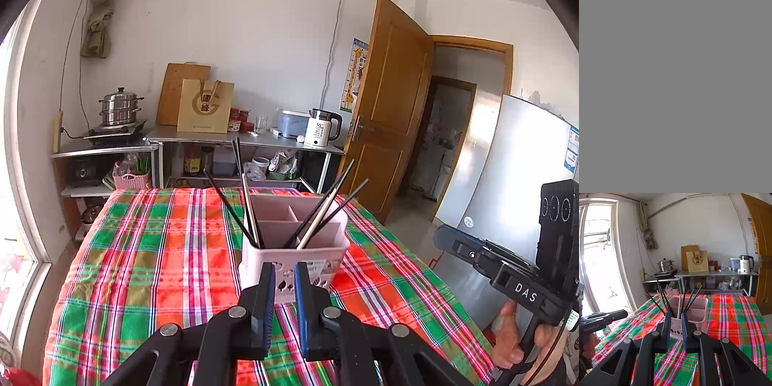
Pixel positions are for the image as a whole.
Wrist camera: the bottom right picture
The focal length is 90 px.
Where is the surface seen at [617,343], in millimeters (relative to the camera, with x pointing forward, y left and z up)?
(310, 276, -252)

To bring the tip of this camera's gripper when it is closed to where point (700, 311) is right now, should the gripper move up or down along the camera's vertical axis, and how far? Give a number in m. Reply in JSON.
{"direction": "down", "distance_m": 0.032}

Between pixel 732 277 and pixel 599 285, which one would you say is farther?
pixel 599 285

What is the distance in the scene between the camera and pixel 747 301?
43.0cm

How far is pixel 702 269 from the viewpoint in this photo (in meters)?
1.308

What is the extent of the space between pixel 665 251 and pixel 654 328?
1.599 meters

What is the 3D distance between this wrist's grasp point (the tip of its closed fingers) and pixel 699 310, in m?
0.179

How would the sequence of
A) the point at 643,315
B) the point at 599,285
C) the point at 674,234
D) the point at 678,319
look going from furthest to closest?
the point at 599,285
the point at 674,234
the point at 643,315
the point at 678,319

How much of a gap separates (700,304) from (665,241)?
1.656 m

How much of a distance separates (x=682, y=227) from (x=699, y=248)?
517 millimetres

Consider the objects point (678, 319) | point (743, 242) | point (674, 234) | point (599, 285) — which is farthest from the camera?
point (599, 285)

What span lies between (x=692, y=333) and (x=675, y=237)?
1768mm

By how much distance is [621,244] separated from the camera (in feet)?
3.664

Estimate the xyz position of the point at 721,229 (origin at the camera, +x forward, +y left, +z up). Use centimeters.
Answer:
(115.1, -77.1, 101.8)

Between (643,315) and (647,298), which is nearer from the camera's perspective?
(643,315)

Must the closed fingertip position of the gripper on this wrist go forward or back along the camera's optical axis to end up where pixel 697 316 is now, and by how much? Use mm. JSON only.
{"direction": "forward", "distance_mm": 167}

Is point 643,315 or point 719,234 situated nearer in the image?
point 643,315

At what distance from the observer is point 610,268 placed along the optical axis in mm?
2605

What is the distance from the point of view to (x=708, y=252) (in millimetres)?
1404

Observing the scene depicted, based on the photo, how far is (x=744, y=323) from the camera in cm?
29.9

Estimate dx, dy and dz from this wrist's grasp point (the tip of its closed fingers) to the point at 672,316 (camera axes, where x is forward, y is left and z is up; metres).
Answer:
(0.211, 0.013, -0.063)

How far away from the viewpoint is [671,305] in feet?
1.169

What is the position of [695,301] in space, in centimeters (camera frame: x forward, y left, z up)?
(33.7, -7.3, -4.7)

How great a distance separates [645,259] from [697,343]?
1.750 metres

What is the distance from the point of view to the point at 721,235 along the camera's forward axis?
3.951 ft

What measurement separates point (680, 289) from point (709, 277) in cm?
54.2

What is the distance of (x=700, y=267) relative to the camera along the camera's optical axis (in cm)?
131.2
